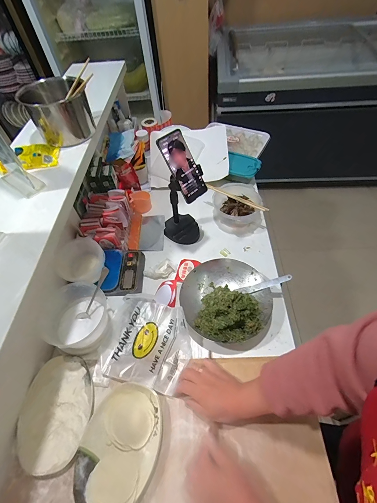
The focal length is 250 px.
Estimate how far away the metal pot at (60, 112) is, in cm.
61.0
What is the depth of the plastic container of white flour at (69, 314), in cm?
57.1
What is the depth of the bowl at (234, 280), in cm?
62.1
